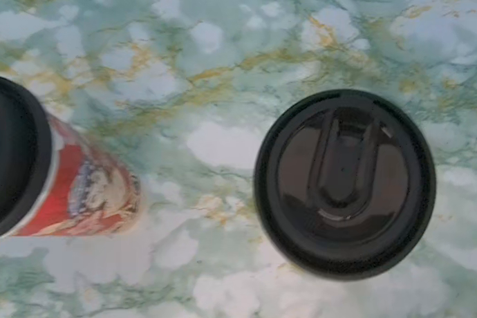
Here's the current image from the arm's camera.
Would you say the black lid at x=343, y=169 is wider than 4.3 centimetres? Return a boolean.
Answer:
True
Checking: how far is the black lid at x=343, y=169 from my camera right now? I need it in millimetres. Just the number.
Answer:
213
